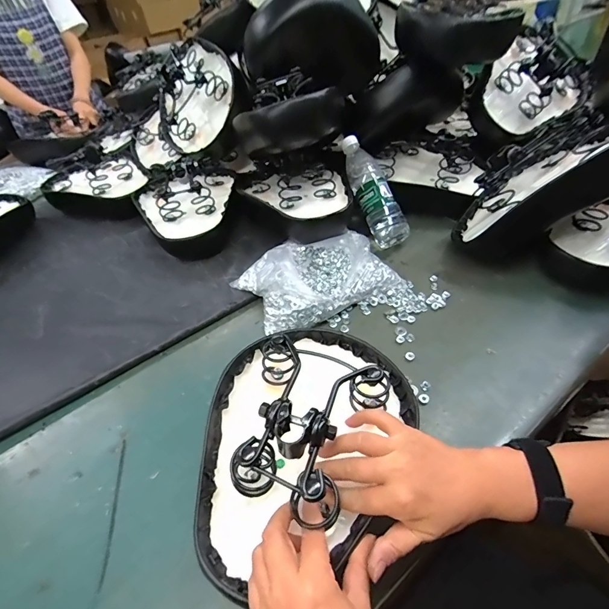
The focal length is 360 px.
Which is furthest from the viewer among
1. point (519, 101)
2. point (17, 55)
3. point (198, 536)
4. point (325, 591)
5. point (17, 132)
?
point (17, 132)

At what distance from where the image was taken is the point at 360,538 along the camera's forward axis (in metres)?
0.324

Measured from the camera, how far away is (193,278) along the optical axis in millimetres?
664

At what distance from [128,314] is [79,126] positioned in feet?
3.045

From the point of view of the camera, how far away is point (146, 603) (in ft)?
1.155

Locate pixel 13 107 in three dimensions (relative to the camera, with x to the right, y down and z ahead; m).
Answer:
(-0.990, -0.670, 1.237)

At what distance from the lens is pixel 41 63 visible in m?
1.190

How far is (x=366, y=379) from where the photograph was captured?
1.213 ft

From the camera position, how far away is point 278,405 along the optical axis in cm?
33.3

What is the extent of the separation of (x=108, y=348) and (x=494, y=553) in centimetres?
59.6

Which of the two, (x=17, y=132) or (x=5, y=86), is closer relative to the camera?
(x=5, y=86)

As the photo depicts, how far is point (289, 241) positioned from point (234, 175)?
249mm

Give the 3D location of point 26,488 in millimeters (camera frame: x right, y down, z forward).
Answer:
(-333, 220, 436)

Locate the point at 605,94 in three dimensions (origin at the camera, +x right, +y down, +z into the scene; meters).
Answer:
(0.655, -0.457, 0.791)

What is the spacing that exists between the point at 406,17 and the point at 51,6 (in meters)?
1.196

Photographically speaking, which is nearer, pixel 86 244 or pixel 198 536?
pixel 198 536

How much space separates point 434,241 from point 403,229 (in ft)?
0.243

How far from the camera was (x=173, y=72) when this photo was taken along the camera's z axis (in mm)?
727

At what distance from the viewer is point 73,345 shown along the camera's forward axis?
569 millimetres

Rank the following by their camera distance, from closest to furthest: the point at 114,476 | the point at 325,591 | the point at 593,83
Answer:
1. the point at 325,591
2. the point at 114,476
3. the point at 593,83

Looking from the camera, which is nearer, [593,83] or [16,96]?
[593,83]

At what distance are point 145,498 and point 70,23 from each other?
152.7 centimetres

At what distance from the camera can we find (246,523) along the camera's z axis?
1.140 feet
